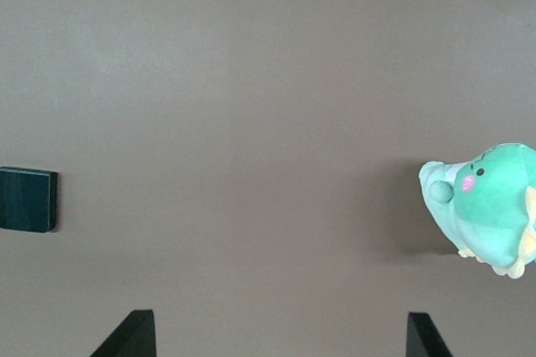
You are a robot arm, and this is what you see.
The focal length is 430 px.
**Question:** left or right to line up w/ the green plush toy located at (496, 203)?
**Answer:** right

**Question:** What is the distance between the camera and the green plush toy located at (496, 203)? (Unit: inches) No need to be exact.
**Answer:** ~16 inches

